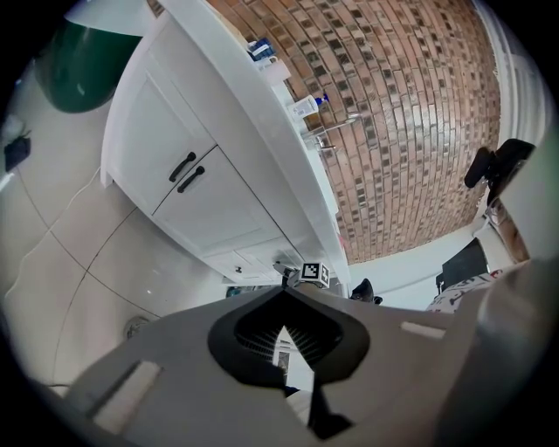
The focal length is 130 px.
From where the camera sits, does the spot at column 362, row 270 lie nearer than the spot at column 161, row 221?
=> no
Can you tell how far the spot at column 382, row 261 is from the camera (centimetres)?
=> 128.9
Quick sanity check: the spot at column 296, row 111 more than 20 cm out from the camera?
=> yes
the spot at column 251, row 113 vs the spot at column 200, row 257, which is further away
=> spot at column 200, row 257
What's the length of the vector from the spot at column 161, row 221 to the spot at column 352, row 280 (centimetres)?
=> 172.8
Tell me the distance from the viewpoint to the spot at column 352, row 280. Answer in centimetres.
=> 133.3
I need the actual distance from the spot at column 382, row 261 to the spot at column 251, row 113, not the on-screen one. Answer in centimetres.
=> 176.7
